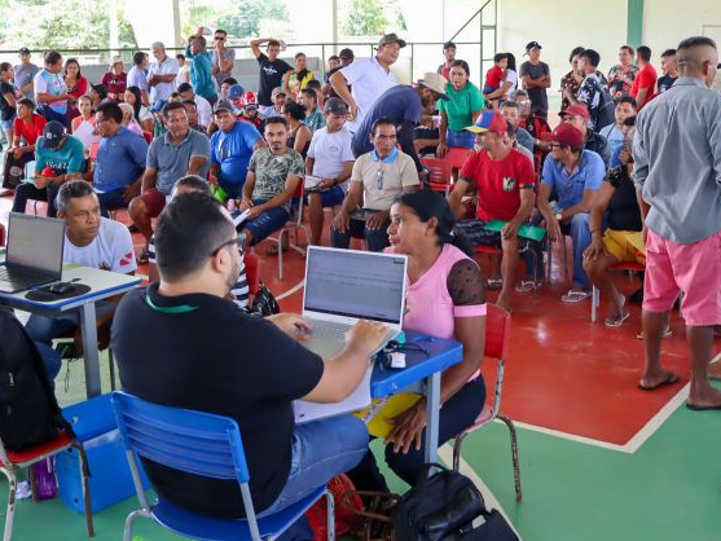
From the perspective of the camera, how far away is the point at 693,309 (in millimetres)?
3997

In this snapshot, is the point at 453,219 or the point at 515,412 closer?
the point at 453,219

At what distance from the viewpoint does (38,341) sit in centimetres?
408

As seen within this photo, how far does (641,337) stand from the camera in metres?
5.17

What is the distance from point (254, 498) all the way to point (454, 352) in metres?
0.85

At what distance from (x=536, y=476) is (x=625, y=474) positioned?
351 millimetres

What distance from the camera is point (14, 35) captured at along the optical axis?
23926mm

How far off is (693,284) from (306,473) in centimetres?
229

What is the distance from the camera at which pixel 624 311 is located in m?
5.53

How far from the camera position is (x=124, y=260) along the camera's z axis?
14.0 feet

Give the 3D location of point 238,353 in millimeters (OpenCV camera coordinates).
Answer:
(-286, 196, 2083)

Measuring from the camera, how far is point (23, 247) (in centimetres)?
392

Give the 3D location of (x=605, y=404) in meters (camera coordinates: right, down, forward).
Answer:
(1.15, 0.63, 4.23)

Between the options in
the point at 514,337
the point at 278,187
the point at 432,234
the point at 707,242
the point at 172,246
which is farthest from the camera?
the point at 278,187

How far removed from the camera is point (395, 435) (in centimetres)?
294

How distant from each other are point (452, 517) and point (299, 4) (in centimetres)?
1956

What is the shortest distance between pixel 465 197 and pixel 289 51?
16128 millimetres

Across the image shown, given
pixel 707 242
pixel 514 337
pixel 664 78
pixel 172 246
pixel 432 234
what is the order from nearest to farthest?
pixel 172 246 → pixel 432 234 → pixel 707 242 → pixel 514 337 → pixel 664 78

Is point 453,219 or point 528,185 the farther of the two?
point 528,185

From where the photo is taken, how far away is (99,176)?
7.17 m

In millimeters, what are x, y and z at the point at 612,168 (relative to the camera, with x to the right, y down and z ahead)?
(1492, -602, 5309)

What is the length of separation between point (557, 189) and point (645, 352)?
65.1 inches

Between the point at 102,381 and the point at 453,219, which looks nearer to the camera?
the point at 453,219
